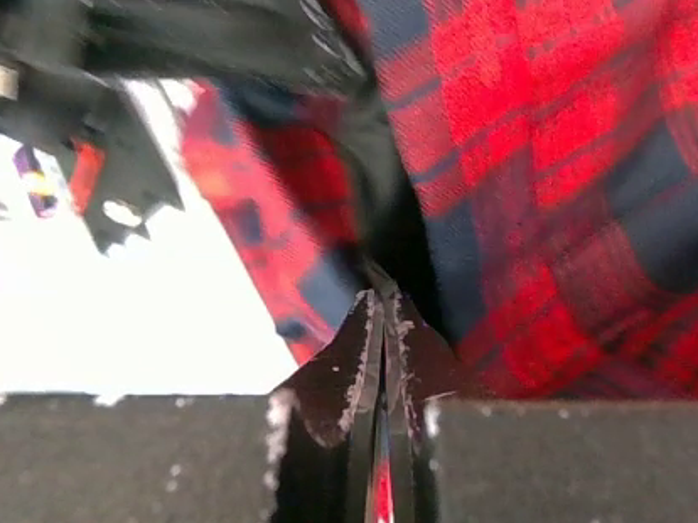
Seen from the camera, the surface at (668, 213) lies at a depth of 0.235 metres.
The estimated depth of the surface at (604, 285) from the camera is 0.231 metres.
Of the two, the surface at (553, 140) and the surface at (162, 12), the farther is the surface at (553, 140).
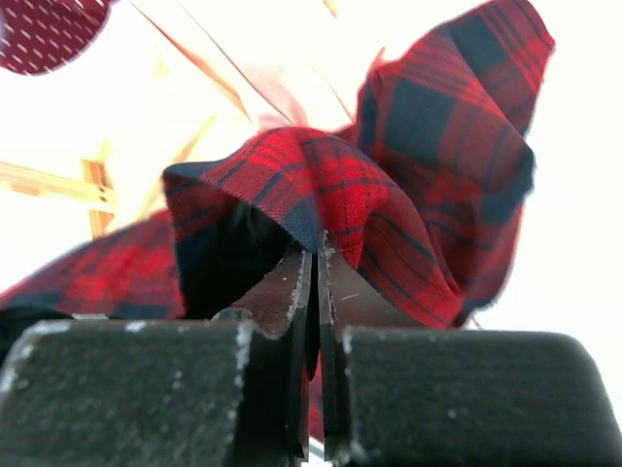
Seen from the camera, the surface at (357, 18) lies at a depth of 0.456 metres.
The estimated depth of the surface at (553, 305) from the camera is 0.266 metres.
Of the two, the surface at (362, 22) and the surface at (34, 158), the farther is the surface at (34, 158).
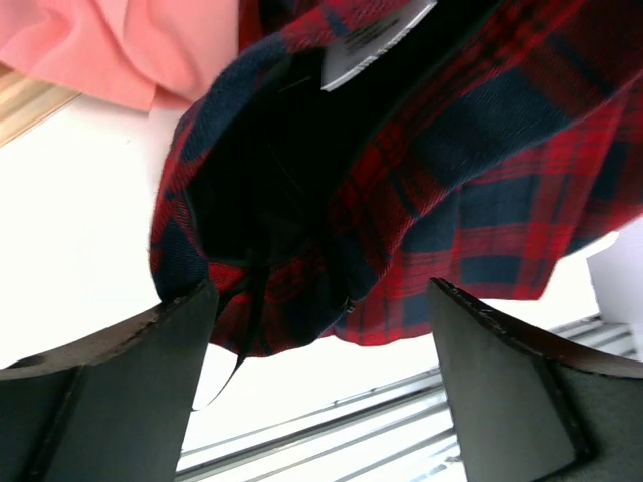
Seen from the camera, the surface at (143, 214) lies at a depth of 0.345 metres.
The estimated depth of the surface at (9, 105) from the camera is 0.281 metres.
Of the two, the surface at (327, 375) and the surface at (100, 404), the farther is the surface at (327, 375).
